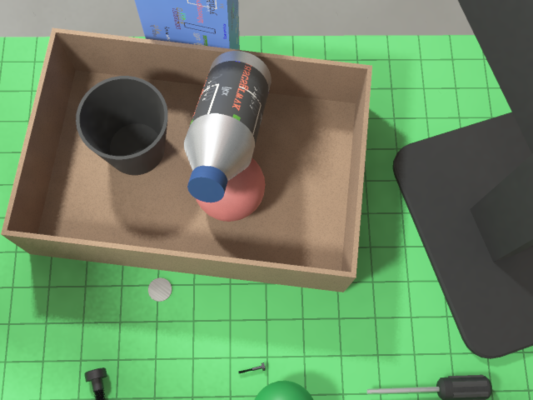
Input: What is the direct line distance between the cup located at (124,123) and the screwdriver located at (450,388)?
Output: The distance is about 16 in.
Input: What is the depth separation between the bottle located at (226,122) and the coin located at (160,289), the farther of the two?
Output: Looks like 3 in.
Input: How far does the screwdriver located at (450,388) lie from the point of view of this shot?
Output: Somewhere near 22 in.
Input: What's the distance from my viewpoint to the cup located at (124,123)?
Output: It's roughly 25 in from the lens.
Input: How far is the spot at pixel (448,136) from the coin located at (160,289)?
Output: Roughly 13 in.
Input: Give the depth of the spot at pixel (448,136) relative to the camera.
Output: 26 in, roughly.
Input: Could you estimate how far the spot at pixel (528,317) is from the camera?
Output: 24 in or so.
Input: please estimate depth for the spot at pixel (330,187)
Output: I'd estimate 25 in.
